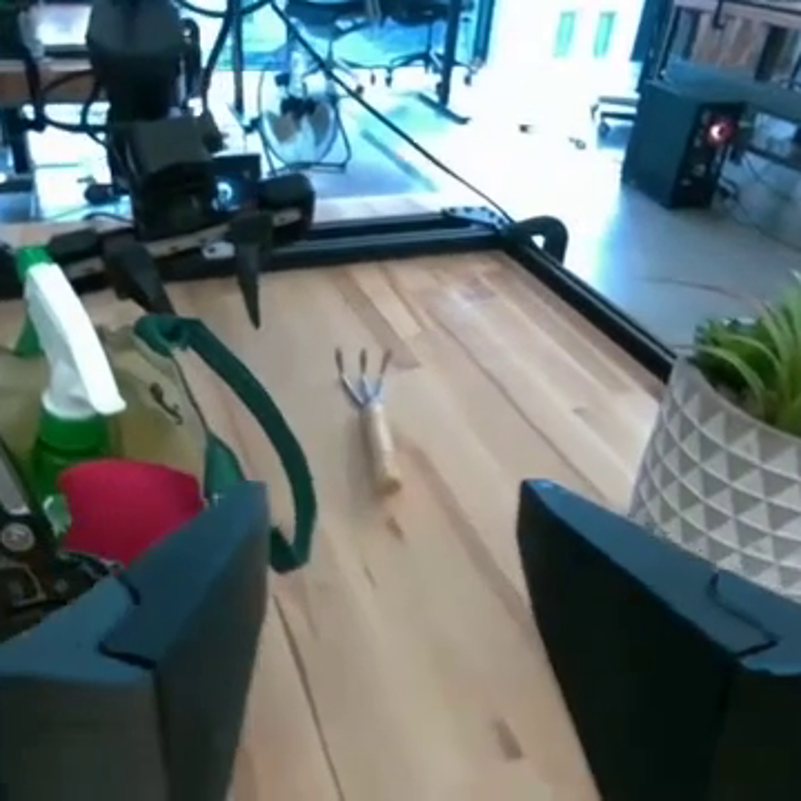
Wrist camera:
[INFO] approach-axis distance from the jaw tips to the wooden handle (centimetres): 37.6
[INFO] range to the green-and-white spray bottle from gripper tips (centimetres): 24.5
